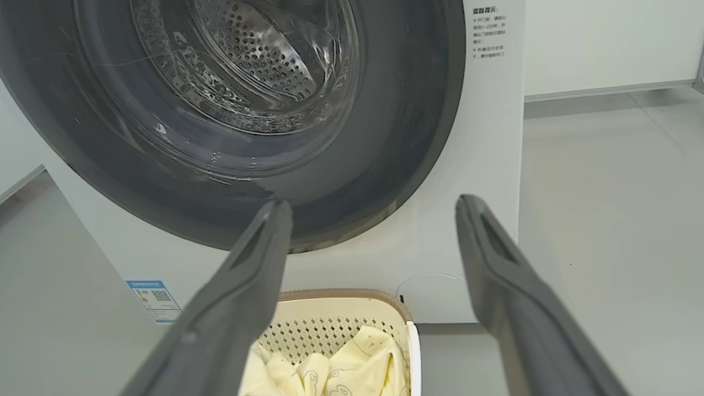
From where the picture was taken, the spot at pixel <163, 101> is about 48.3 centimetres away.
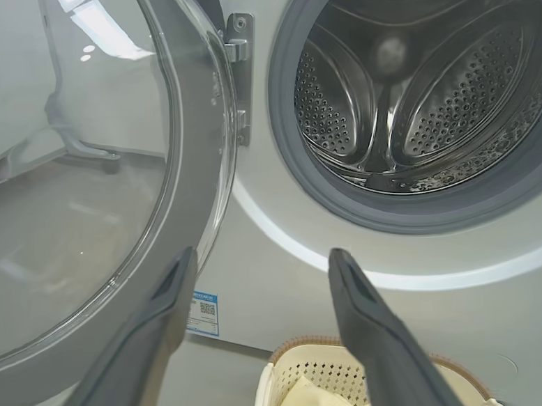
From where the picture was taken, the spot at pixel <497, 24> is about 32.9 centimetres away.
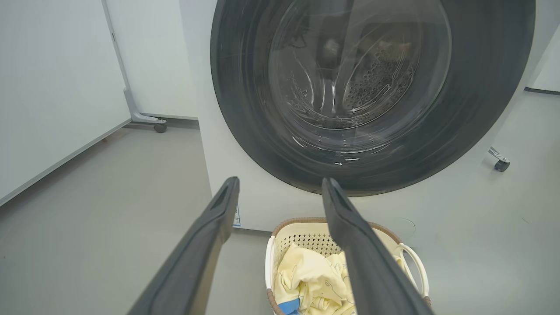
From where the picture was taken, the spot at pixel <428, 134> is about 37.7 centimetres away.
